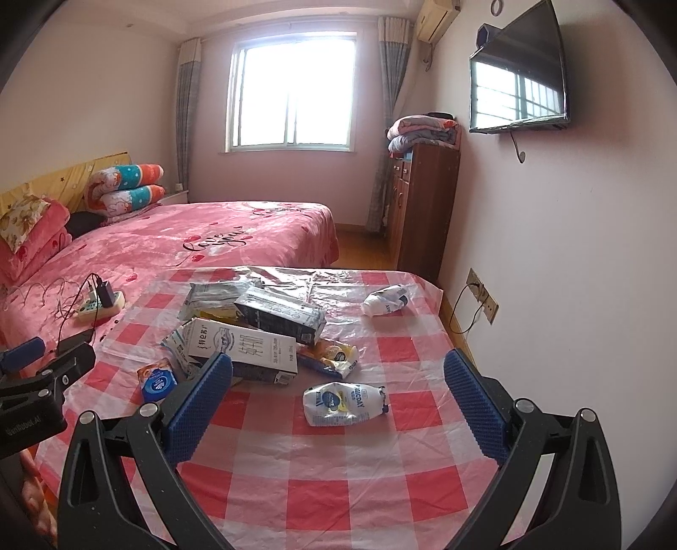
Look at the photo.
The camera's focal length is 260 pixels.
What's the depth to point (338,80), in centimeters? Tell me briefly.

The camera's distance to point (338,80) comes out to 208.2 centimetres.

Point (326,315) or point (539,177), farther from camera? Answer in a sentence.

Between point (326,315) and point (539,177), the one lying at greater depth is point (539,177).

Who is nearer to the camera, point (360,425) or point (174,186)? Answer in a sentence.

Of the two, point (360,425) and point (174,186), the one nearest the camera is point (360,425).

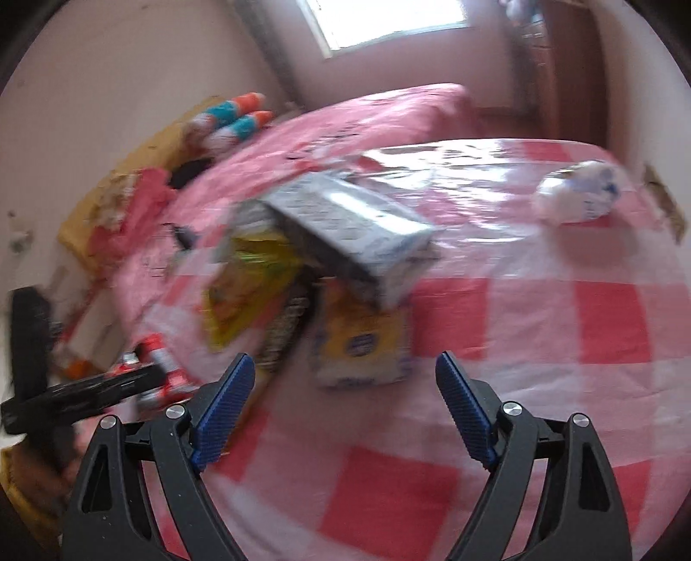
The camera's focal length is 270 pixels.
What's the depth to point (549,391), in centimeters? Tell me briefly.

The camera's distance to point (549,391) comes out to 9.5 centimetres.

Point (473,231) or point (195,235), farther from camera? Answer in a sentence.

Between point (473,231) and point (195,235), the one lying at greater depth is point (195,235).

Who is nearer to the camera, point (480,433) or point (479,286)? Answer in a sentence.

Of the two, point (480,433) and point (479,286), the one nearest the camera is point (480,433).

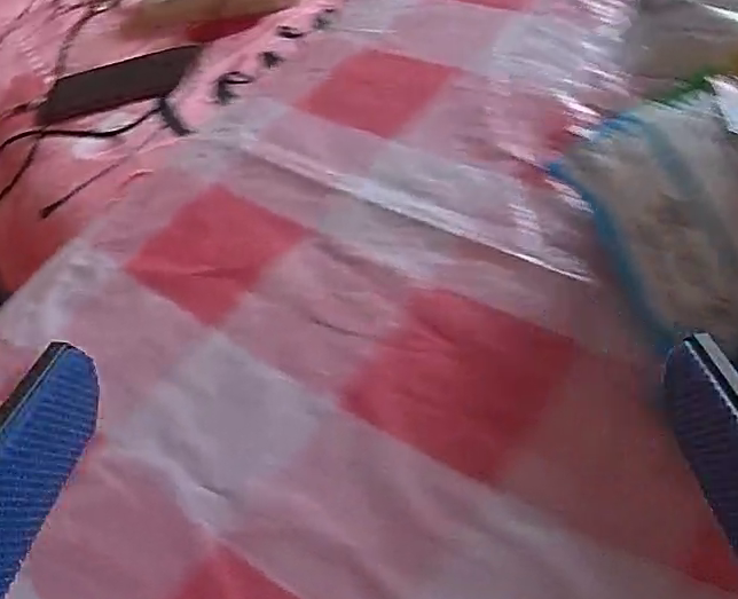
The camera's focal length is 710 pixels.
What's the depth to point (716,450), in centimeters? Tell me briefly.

The camera's distance to point (716,450) comes out to 9.3 centimetres.

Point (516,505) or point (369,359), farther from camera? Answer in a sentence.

Between point (516,505) and point (369,359), the one lying at greater depth is point (369,359).

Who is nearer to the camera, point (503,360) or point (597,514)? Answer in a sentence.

Of the two, point (503,360) and point (597,514), the one nearest the camera is point (597,514).

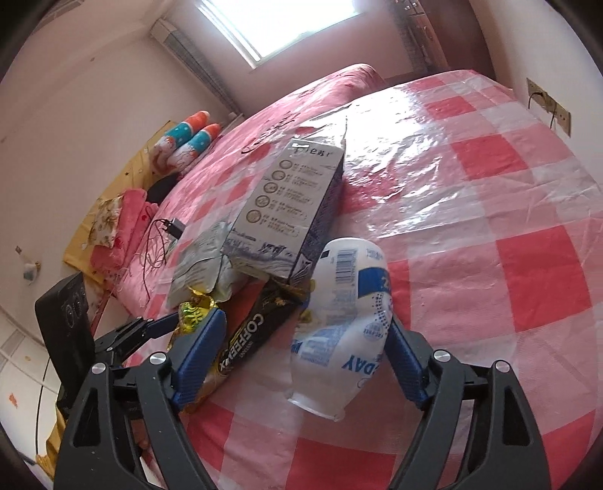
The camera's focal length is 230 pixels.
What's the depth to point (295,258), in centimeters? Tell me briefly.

The camera's distance to point (295,258) comes out to 15.4 centimetres.

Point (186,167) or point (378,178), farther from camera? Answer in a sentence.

Between point (186,167) and point (378,178), the one lying at greater depth is point (186,167).

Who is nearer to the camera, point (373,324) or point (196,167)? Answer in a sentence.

Of the two, point (373,324) and point (196,167), the one nearest the camera is point (373,324).

